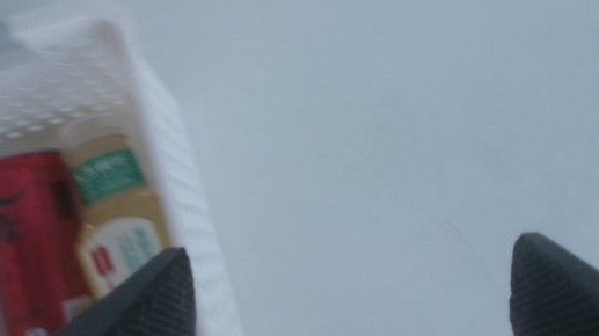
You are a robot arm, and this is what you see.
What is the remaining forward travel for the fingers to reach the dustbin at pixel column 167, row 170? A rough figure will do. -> The dustbin at pixel column 167, row 170 lies ahead of the gripper tips, along the gripper axis, by 7 inches.
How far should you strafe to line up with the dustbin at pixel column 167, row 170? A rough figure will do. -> The side offset from the fingertips to the dustbin at pixel column 167, row 170 works out to 4 inches to the left.
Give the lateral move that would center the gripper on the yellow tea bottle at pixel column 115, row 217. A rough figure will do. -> The left/right displacement of the yellow tea bottle at pixel column 115, row 217 relative to the tool tip is 5 inches to the left.
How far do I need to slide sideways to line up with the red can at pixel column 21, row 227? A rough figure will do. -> The sideways correction needed to align the end effector with the red can at pixel column 21, row 227 is 8 inches to the left.
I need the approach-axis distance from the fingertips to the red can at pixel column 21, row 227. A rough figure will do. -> The gripper's remaining advance to be level with the red can at pixel column 21, row 227 is 7 inches.
